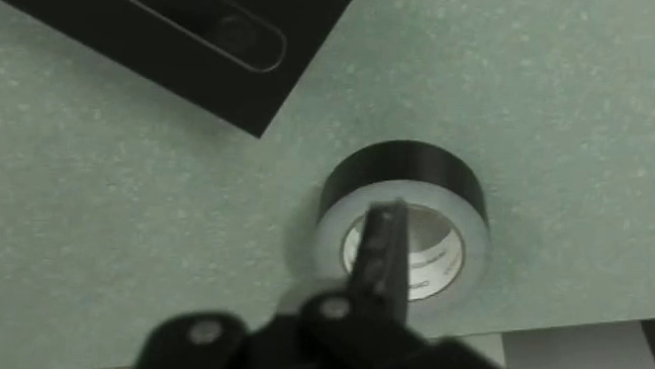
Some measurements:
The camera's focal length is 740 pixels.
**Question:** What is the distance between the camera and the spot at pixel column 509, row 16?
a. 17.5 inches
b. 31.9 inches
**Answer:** a

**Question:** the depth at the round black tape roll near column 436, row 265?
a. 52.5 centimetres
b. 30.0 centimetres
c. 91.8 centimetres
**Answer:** a

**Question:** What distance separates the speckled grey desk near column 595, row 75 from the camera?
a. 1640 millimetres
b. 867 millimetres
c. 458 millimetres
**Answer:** c

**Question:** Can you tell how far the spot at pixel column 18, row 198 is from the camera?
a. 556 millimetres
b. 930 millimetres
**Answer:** a

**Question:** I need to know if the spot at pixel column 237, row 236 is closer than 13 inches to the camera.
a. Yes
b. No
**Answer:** b

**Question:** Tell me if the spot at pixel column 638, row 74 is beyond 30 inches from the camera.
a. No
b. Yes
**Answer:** a

